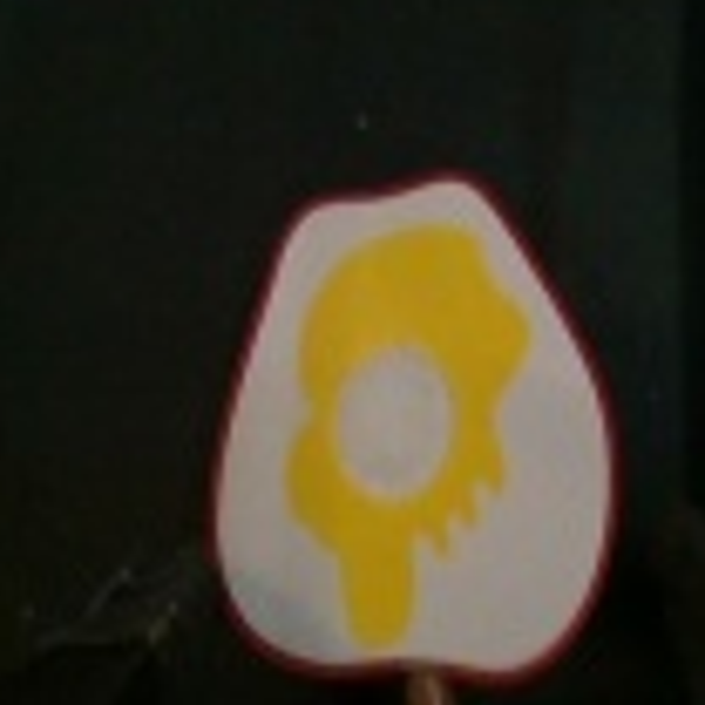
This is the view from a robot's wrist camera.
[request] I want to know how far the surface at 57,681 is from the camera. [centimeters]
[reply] About 10.4 cm from the camera.
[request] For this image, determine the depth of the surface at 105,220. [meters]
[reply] 0.203 m.
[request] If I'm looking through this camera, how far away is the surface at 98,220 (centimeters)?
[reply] Somewhere near 20.3 cm.
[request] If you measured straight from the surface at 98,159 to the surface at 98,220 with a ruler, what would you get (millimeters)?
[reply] My estimate is 9 mm.
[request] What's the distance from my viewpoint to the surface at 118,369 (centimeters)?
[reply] Estimated at 19.6 cm.
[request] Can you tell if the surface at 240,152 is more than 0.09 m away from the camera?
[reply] Yes
